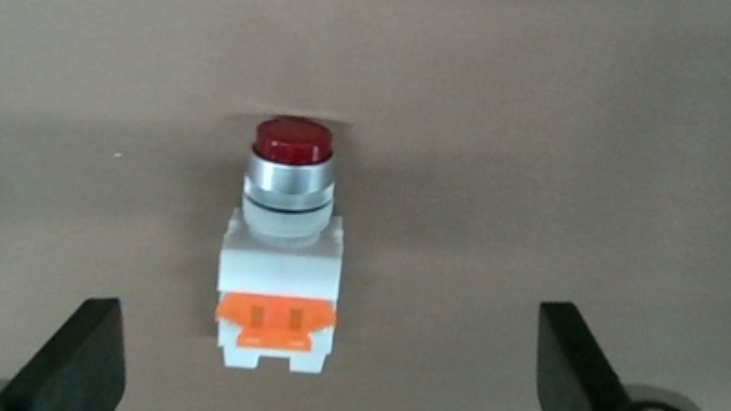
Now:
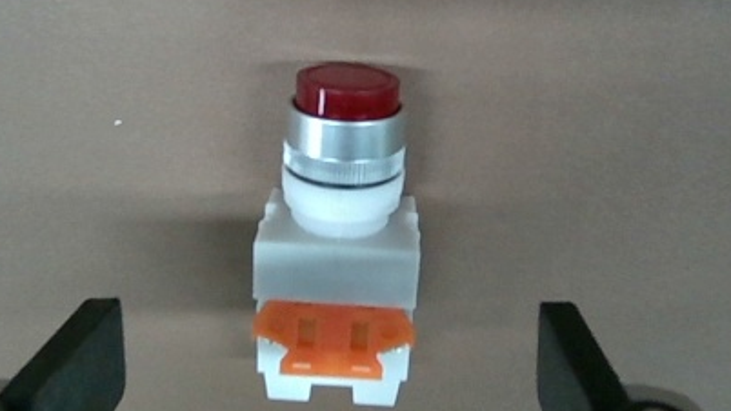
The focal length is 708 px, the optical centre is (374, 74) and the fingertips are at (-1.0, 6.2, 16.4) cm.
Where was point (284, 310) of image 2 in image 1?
[240, 299]
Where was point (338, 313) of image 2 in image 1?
[281, 302]
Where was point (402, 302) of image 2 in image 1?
[328, 295]
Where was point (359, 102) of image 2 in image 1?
[301, 152]
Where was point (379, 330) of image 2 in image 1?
[310, 315]
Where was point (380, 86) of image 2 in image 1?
[318, 139]
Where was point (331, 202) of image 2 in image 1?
[278, 223]
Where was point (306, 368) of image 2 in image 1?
[255, 342]
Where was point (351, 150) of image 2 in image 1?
[294, 186]
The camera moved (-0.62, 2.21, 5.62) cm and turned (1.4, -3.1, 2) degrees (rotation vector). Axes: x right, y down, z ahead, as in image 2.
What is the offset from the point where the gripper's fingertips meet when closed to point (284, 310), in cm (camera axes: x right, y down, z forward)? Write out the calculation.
In image 1: (240, 299)
Lens distortion: small, but the parallax is too slight for a reliable depth
Estimated depth ≈ 15.9 cm
Right of the camera = (x − centre x) × depth / focal length = (284 − 374) × 15.9 / 708 = -2.0 cm
Down from the camera = (y − centre y) × depth / focal length = (310 − 74) × 15.9 / 708 = 5.3 cm
From the fingertips = (right, down, depth) − fingertips = (-2.0, 5.3, 15.9) − (-1.0, 6.2, 16.4) = (-1.0, -0.9, -0.5) cm
Would closing now pinch that exact spot? yes
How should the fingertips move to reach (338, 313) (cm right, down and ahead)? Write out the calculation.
In image 1: (281, 302)
Lens distortion: small
Corrected for the turn = (281, 302) rotated by (-1.4, 3.1, -2) degrees = (327, 322)
Shift in x = 327 − 338 = -11 px
Pixels from centre = 327 − 374 = -47 px
Depth = (focal length × move right − pixels from centre × move ahead) / shift = (708 × (-0.62) − (-47) × 5.62) / (-11) = (-438.96 − (-264.14)) / (-11) = -174.82 / (-11) = 15.9 cm
Right of the camera = (x − centre x) × depth / focal length = (338 − 374) × 15.9 / 708 = -0.8 cm
Down from the camera = (y − centre y) × depth / focal length = (313 − 74) × 15.9 / 708 = 5.4 cm
From the fingertips = (right, down, depth) − fingertips = (-0.8, 5.4, 15.9) − (-1.0, 6.2, 16.4) = (0.2, -0.8, -0.5) cm
Would closing now pinch that exact spot? yes
